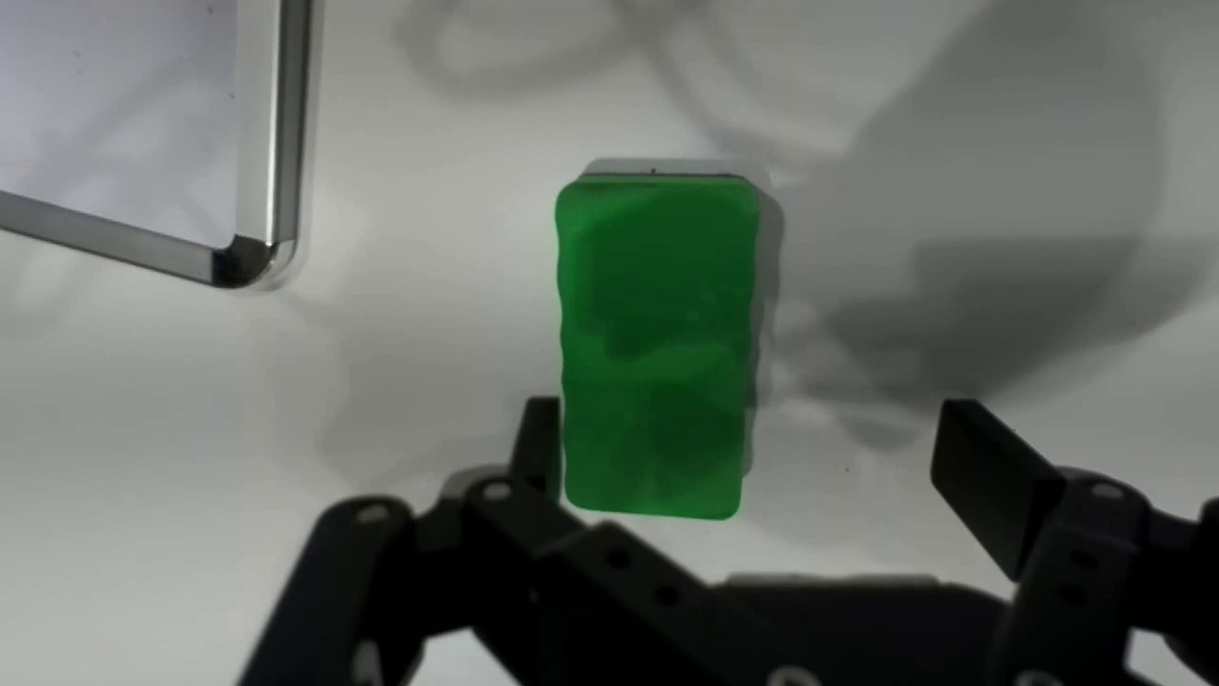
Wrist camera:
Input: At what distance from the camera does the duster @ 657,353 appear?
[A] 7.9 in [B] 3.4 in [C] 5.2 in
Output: A
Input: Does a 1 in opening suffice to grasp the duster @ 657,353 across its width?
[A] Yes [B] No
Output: B
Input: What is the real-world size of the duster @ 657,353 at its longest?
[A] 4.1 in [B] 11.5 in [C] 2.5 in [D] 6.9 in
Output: A
